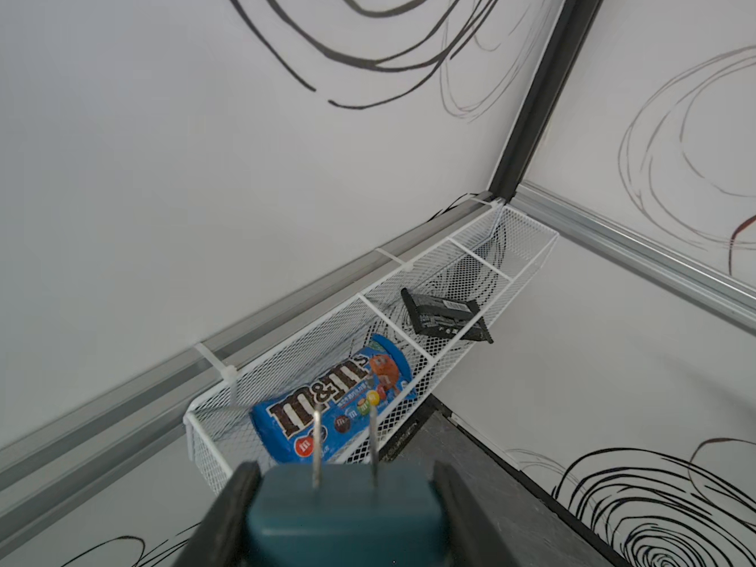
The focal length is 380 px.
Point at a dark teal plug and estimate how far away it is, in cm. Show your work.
Position in the image: (353, 537)
Edge pixels: (247, 531), (445, 530)
Size in the image = √((445 − 247)² + (531 − 530)²) = 198 px
Real size ≈ 3.8 cm
Distance from the camera = focal length × real size ÷ size in the image = 380 × 3.8 ÷ 198 = 7.3 cm
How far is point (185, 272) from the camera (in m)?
0.214
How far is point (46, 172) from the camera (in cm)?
14.2
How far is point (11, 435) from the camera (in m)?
0.181
